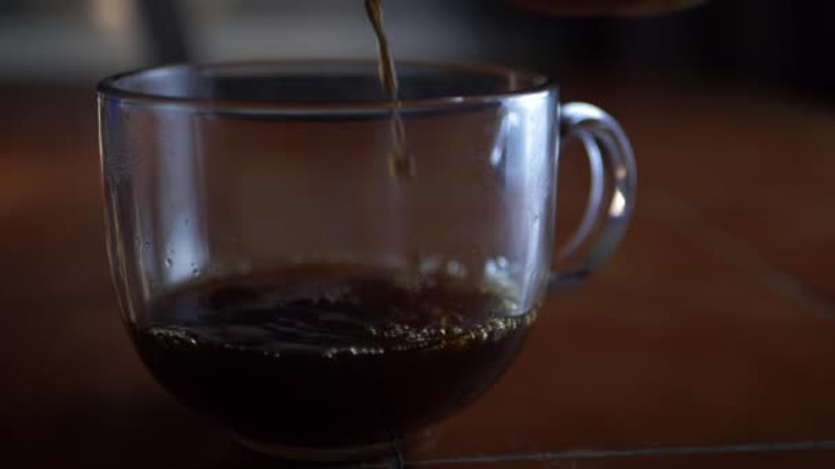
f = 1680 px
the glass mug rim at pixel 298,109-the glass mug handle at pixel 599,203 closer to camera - The glass mug rim
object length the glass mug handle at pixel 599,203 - 3.8 centimetres
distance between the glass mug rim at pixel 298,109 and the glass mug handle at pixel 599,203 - 10.9 centimetres
